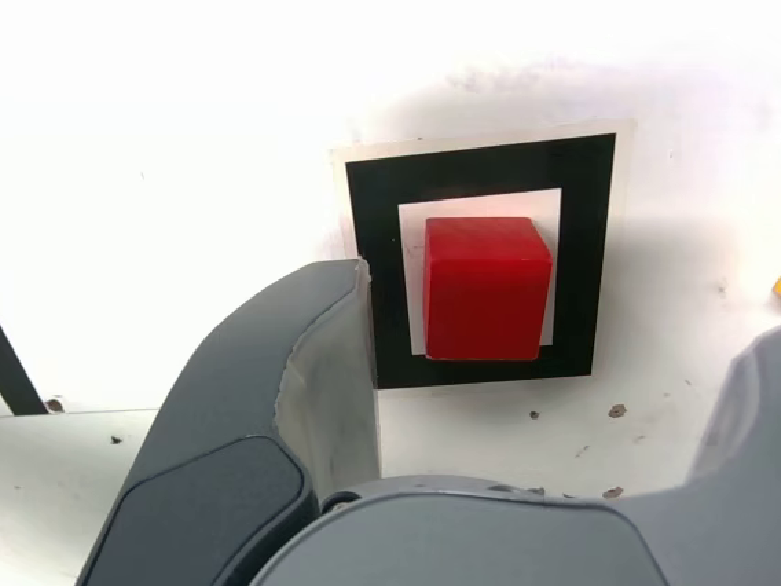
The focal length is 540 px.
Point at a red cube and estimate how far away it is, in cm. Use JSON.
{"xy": [486, 264], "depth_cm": 17.5}
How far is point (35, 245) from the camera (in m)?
0.225
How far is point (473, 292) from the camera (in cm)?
18.0
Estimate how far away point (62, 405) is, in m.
0.269
